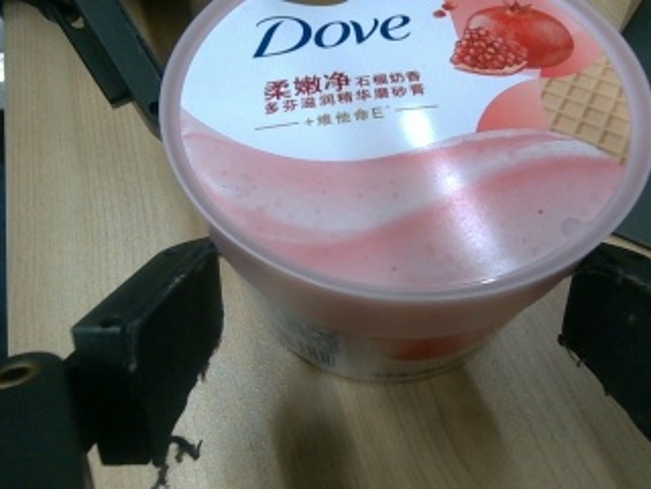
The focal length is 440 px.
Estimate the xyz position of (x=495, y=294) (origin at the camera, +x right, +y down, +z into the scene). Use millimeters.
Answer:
(27, 8, 70)

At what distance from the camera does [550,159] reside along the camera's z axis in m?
0.079

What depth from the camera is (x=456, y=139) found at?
81 millimetres

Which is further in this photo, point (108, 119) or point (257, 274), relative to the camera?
point (108, 119)

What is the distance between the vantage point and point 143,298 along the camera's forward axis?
70mm

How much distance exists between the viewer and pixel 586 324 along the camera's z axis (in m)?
0.082

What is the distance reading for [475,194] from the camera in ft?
0.250

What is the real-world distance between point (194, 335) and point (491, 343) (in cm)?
9.0

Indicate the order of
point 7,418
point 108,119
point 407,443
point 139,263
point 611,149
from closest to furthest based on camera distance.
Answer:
point 7,418 < point 611,149 < point 407,443 < point 139,263 < point 108,119

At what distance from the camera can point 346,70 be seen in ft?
0.295

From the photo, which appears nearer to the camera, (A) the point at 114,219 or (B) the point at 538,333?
(B) the point at 538,333

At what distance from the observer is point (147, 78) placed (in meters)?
0.105

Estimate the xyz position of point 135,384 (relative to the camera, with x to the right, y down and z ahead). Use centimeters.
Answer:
(-2.7, 2.0, 6.5)

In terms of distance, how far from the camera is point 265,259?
7.3 cm

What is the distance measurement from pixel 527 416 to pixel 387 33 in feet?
0.350

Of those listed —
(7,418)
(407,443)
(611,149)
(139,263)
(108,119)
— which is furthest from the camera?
(108,119)

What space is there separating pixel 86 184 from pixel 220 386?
9.3cm

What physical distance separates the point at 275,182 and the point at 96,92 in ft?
0.491

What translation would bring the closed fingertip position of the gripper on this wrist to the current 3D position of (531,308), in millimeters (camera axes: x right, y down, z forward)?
(50, 14, 24)

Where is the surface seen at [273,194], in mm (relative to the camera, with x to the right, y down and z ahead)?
(-9, -9, 78)

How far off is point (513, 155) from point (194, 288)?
6.2 cm

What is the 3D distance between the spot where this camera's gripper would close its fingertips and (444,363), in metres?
0.031

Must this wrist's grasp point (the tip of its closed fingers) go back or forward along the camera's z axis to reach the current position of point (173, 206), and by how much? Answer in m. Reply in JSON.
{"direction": "forward", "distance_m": 0.048}

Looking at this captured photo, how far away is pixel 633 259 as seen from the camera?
77 millimetres

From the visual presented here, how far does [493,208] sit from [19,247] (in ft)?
0.507

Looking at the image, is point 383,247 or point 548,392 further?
point 548,392

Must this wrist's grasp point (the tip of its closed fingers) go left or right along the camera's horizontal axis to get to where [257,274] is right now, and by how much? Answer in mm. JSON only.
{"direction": "left", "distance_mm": 27}
